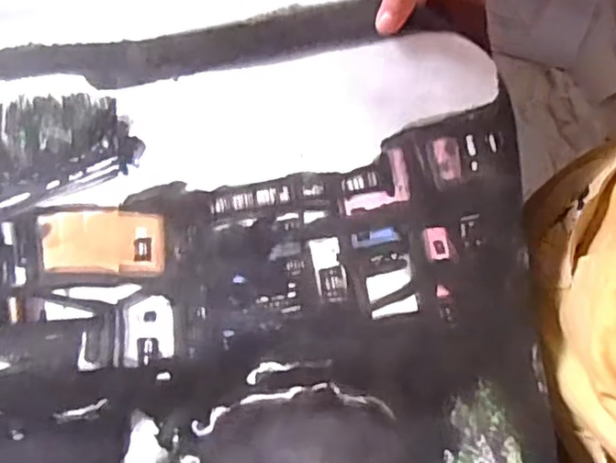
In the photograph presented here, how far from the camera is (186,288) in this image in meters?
0.511

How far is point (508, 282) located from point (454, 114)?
0.139 metres

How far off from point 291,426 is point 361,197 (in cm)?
18.6

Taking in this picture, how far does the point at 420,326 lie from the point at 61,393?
0.936ft

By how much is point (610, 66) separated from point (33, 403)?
1.243 meters

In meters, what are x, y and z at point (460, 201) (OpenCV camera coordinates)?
(0.124, -0.025, 0.499)

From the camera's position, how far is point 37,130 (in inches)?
21.32

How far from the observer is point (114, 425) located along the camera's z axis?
50.0 cm

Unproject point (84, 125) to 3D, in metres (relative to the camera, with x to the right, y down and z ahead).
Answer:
(-0.190, -0.092, 0.538)

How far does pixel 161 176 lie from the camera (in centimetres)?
52.7

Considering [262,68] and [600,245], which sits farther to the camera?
[262,68]

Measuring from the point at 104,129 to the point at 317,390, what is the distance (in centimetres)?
28.1

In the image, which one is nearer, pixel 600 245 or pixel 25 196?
pixel 600 245

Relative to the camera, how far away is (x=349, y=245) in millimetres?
507

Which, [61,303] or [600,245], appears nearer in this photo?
[600,245]

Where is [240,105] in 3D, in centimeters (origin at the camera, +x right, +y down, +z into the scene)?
(-5.7, -10.9, 53.0)

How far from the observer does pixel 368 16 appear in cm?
46.9

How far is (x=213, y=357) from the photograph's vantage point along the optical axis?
1.628ft

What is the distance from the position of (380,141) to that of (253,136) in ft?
0.352

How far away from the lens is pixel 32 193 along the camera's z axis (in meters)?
0.533

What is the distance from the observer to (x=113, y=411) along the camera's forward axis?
50.1 centimetres
